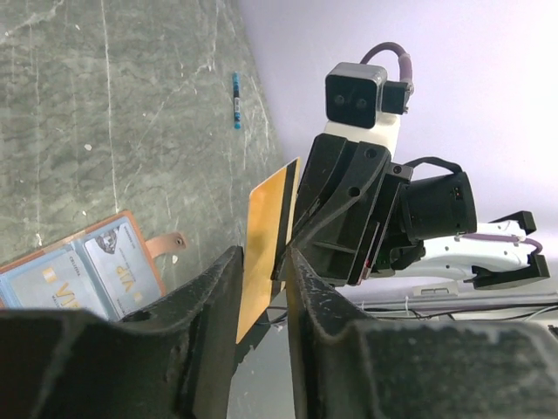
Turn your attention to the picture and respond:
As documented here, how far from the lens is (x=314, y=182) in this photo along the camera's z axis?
236mm

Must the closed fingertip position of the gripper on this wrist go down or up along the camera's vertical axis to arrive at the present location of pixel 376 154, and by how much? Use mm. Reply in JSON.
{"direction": "up", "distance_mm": 58}

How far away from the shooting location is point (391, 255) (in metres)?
0.359

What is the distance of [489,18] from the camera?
617 millimetres

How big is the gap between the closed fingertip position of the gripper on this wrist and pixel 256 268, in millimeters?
19

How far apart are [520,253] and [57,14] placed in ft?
1.952

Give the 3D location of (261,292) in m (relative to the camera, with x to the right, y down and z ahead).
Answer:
(-0.008, 0.042, 0.179)

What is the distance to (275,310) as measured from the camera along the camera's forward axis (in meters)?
0.612

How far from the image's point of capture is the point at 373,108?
25.4 cm

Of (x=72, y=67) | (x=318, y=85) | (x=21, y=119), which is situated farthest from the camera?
(x=318, y=85)

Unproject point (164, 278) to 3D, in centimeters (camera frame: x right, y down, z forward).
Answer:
(-13.4, 7.8, 40.0)

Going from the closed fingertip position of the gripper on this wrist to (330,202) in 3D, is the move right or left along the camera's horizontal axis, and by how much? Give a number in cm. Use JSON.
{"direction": "right", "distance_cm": 3.2}

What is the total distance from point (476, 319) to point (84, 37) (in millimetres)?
895

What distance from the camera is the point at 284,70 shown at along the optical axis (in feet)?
2.561

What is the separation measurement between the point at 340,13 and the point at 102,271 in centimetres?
67.3

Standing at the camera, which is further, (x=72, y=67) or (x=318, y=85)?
(x=318, y=85)

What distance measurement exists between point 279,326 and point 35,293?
1.384ft

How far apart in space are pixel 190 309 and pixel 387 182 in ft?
0.683

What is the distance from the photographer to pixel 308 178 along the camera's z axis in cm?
23.9

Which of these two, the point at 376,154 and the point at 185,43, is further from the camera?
the point at 185,43

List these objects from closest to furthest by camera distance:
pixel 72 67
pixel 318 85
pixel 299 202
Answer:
pixel 299 202
pixel 72 67
pixel 318 85

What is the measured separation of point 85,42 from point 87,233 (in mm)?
206

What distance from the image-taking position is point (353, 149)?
25.0cm

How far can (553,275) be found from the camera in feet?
2.338

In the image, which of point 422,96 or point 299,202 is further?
point 422,96

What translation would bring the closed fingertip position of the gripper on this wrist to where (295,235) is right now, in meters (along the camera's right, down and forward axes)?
(0.009, -0.005, 0.051)

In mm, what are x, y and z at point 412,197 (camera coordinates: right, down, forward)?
(123, -13, 310)
